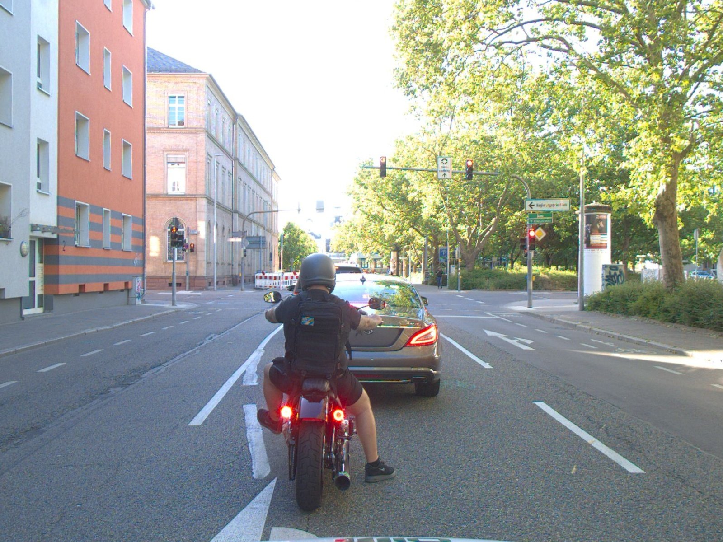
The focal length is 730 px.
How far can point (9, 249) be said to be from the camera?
18.4 meters

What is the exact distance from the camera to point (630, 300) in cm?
2313

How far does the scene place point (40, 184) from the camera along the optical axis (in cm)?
2111

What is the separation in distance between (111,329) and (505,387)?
42.7 feet

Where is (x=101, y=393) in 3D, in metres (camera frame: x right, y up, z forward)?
(-3.32, -1.49, 9.31)

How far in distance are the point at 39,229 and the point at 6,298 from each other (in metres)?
2.75

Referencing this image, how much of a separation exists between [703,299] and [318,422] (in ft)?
52.6

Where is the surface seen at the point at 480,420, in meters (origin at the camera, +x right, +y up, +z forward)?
(1.23, -1.47, 7.53)

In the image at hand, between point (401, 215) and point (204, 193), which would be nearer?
point (204, 193)

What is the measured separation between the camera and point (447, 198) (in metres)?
61.1

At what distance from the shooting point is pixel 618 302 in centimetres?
2347

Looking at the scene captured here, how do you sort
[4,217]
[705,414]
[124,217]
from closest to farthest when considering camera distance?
[705,414] → [4,217] → [124,217]

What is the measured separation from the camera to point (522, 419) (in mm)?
7572

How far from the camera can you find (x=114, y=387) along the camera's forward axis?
9.63m

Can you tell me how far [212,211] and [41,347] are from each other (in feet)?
120

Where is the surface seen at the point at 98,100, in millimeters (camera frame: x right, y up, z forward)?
(-9109, 5642, 25156)

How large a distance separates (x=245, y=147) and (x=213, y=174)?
51.7ft

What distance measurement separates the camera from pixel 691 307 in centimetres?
1848

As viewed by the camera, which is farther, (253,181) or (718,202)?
(253,181)

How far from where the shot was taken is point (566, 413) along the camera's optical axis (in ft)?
26.0

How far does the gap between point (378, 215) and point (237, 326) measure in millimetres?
57188

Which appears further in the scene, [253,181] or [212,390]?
[253,181]

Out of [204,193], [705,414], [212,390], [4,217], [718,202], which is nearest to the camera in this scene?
[705,414]
